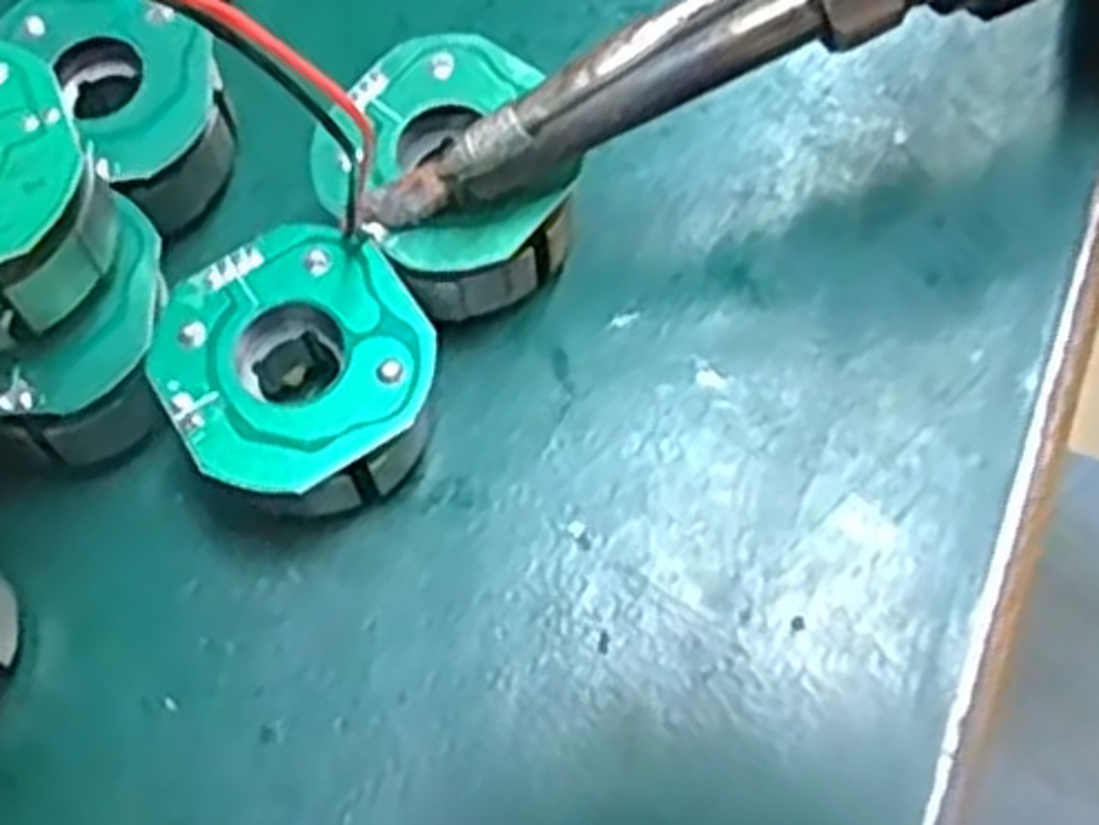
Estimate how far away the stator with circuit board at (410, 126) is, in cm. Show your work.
Edge pixels: (364, 71), (558, 273)
Physical span ≈ 3.5 cm
Apparent span = √((558 - 364)² + (273 - 71)²) = 280 px
Focal length ≈ 1390 px
Depth = focal length · physical span / apparent span = 1390 · 3.5 / 280 = 17.4 cm
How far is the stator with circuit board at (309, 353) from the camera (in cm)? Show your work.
Edge pixels: (291, 224), (291, 517)
Physical span ≈ 3.5 cm
Apparent span = 517 - 224 = 293 px
Depth = focal length · physical span / apparent span = 1390 · 3.5 / 293 = 16.6 cm
